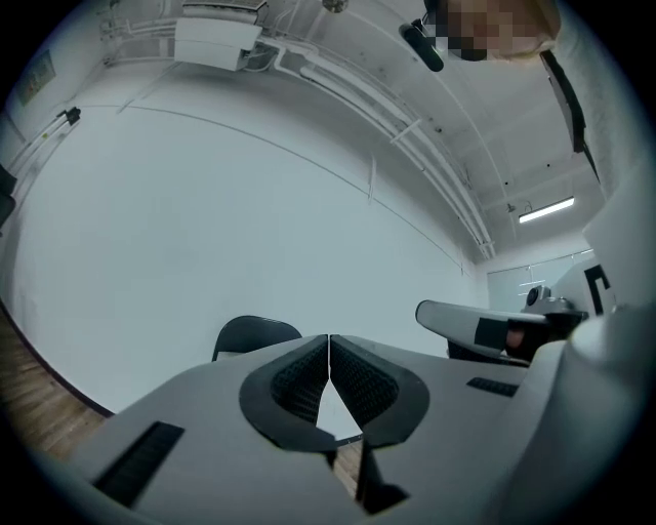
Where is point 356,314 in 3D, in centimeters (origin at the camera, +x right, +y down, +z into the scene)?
(19.5, 37.0, 102.9)

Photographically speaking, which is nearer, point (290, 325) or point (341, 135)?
point (290, 325)

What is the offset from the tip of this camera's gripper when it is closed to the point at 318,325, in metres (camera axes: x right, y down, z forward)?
(-0.067, 0.333, 0.772)

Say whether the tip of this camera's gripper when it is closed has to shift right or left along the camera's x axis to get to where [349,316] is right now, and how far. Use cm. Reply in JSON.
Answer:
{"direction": "right", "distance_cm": 13.2}

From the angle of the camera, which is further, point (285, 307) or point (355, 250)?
point (355, 250)

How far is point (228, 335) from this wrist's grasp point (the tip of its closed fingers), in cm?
74.7

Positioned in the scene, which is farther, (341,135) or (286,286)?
(341,135)

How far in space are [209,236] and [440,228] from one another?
2.703 m

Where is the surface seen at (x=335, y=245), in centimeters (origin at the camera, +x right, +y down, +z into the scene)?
(5.2, -10.5, 104.5)

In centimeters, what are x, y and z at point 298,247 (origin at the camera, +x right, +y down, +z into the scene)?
(-17.5, -8.0, 91.2)

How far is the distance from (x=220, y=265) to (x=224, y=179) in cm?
51.0

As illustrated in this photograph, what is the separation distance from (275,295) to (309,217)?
1.741ft

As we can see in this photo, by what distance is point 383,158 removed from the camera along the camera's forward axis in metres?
1.607

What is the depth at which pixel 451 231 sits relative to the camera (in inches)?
90.67

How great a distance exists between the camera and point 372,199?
4.391ft

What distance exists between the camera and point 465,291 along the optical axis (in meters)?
2.325

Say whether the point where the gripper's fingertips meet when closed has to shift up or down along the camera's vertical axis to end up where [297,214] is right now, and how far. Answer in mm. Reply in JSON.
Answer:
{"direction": "up", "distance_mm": 347}

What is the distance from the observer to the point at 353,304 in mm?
1032

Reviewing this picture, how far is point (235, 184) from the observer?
0.781 m

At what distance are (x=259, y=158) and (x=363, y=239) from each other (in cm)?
95.2

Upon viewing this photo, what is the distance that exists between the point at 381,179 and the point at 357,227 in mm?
750

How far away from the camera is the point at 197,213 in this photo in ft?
2.155

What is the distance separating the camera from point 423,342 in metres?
1.397

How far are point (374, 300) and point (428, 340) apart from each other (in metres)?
1.040

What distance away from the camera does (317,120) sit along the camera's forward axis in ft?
3.986
